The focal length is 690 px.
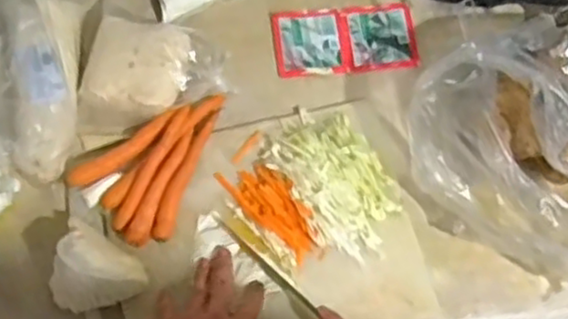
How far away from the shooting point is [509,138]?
0.69 metres

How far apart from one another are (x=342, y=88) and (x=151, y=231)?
0.26m

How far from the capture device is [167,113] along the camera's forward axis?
27.84 inches

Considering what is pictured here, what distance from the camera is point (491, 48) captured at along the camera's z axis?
70.3 cm

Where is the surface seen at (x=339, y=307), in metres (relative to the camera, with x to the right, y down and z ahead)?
(0.054, 0.147, 0.686)

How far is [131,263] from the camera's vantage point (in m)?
0.65

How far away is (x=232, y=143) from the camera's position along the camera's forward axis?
71.8cm

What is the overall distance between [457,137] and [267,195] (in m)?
0.20

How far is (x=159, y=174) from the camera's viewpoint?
69.2cm

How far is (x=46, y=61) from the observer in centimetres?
67.9

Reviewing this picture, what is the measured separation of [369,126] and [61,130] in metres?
0.32

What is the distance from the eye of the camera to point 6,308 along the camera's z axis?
26.18 inches

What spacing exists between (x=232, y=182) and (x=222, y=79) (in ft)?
0.35

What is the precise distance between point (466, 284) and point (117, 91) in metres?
0.41

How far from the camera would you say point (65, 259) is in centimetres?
59.7

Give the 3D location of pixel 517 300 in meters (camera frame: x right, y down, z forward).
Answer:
(0.233, 0.142, 0.713)

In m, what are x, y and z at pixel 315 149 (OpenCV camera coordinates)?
(0.031, -0.009, 0.708)
